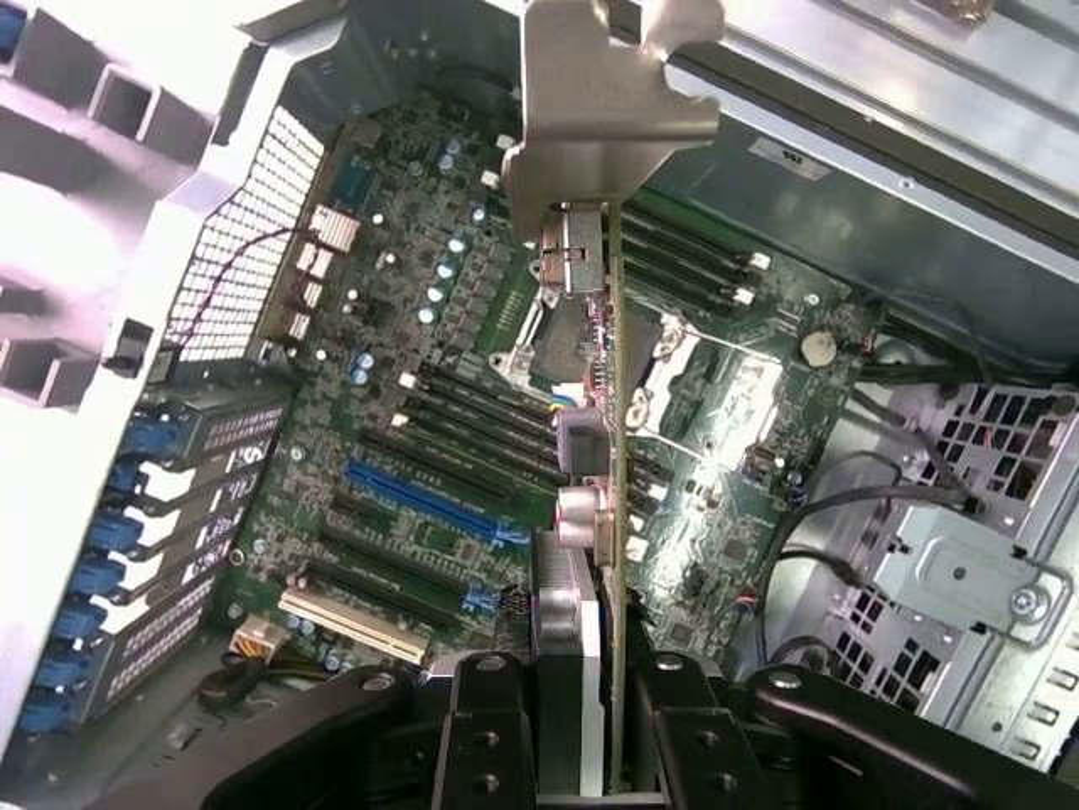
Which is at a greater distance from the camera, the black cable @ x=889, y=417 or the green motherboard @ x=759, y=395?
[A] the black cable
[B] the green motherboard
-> A
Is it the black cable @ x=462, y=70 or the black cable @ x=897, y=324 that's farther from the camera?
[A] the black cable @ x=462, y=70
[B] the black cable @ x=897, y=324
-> B
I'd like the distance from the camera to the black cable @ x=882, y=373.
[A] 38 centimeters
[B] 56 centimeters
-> A
